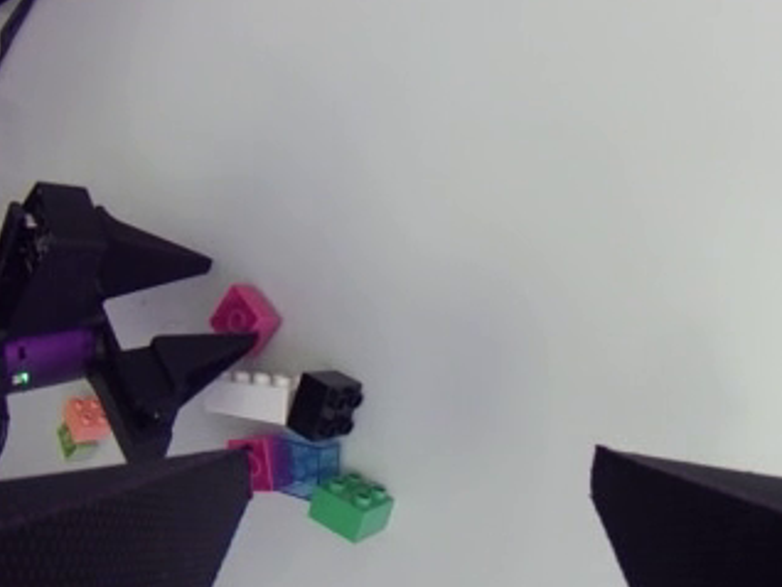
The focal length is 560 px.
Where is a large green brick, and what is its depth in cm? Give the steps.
Pixel: (347, 507)
Endpoints: (318, 490), (384, 523)
Size in pixels = sqrt((384 - 318)**2 + (523 - 490)**2) = 74 px
Physical size ~ 3.8 cm
Depth = focal length * physical size / size in pixels = 560 * 3.8 / 74 = 28.8 cm
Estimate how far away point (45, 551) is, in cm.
4.8
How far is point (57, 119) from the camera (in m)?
0.489
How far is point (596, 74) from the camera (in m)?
0.254
